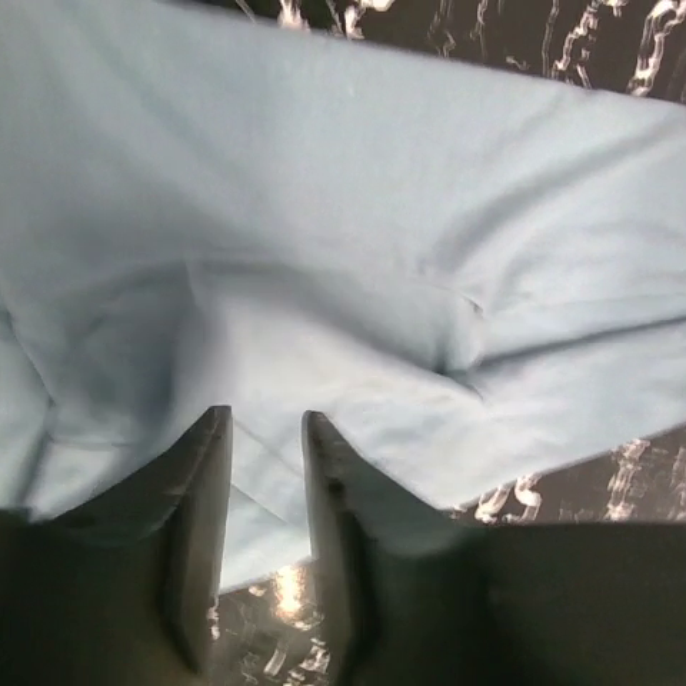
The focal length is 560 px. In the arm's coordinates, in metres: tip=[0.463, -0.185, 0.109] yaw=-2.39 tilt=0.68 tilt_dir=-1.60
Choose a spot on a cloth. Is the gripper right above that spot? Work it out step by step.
Cloth: pixel (130, 215)
Going straight down, the gripper lands at: (153, 316)
Gap right in the picture ~ -0.006 m
Gap up in the picture ~ 0.042 m
Picture right, in the arm's axes = (cos(yaw), sin(yaw)) = (cos(-2.39), sin(-2.39)) = (-0.731, -0.683)
Picture up, in the arm's axes = (-sin(yaw), cos(yaw)) = (0.683, -0.731)
Move = gap right * picture right + gap up * picture up = -0.006 * (-0.731, -0.683) + 0.042 * (0.683, -0.731) = (0.033, -0.027) m
New position = tip + move = (0.463, -0.185) + (0.033, -0.027) = (0.496, -0.212) m
Length of the move = sqrt(0.033**2 + (-0.027)**2) = 0.043 m
Lined up (within 0.02 m)? 0.043 >= 0.02, so no
